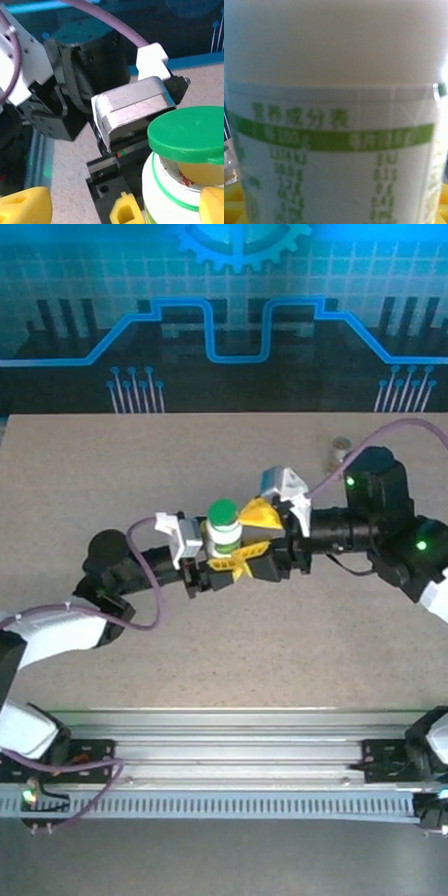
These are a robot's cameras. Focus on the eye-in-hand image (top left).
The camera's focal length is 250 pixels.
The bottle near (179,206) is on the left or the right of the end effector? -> right
